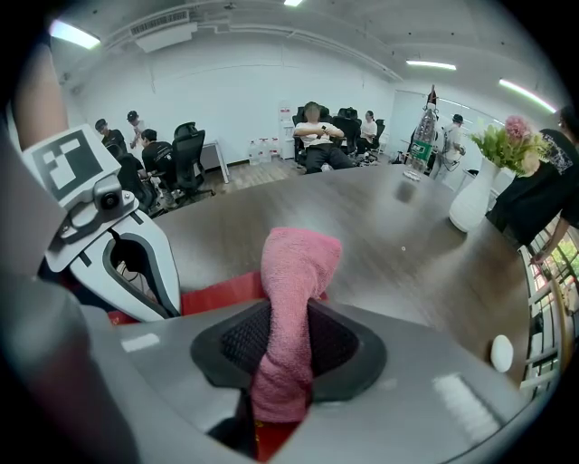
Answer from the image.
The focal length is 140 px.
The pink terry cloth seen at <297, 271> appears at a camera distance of ten centimetres.
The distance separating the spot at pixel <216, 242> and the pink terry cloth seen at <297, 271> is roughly eighteen centimetres.
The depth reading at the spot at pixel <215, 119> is one hundred ninety-nine centimetres.
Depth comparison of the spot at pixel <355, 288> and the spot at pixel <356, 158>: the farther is the spot at pixel <356, 158>.
